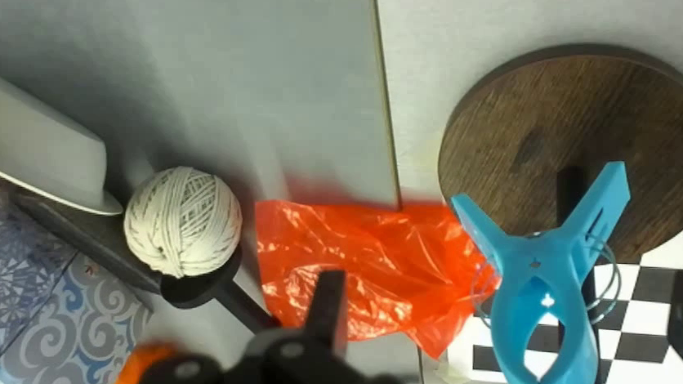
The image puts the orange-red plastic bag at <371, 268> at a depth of 455mm.
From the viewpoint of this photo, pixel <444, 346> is 490mm away.
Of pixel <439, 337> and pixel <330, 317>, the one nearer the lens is pixel <330, 317>.
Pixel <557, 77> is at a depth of 326mm.
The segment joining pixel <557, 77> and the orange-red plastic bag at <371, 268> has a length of 202mm.
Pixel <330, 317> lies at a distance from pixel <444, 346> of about 384mm.
